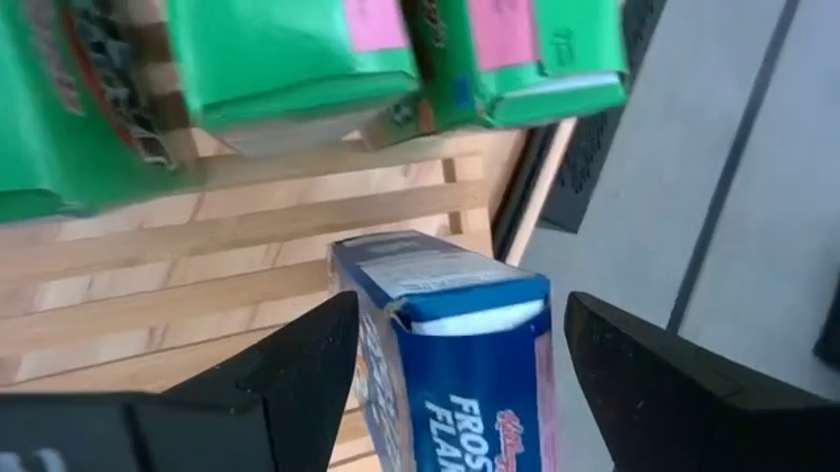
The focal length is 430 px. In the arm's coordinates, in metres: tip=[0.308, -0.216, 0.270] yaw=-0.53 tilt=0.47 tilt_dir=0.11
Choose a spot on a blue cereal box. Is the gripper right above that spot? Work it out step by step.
Blue cereal box: pixel (453, 346)
Going straight down, the gripper lands at: (463, 310)
Error right in the picture ≈ -0.012 m
Error up in the picture ≈ -0.003 m
Picture right, in the arm's axes = (cos(yaw), sin(yaw)) = (cos(-0.53), sin(-0.53)) = (0.863, -0.506)
Picture up, in the arm's axes = (-sin(yaw), cos(yaw)) = (0.506, 0.863)
Move = error right * picture right + error up * picture up = -0.012 * (0.863, -0.506) + (-0.003) * (0.506, 0.863) = (-0.012, 0.003) m
Target = tip + move = (0.308, -0.216) + (-0.012, 0.003) = (0.296, -0.213) m
Distance to move = sqrt((-0.012)^2 + 0.003^2) = 0.012 m
Lined up (within 0.02 m)? 0.012 < 0.02, so yes
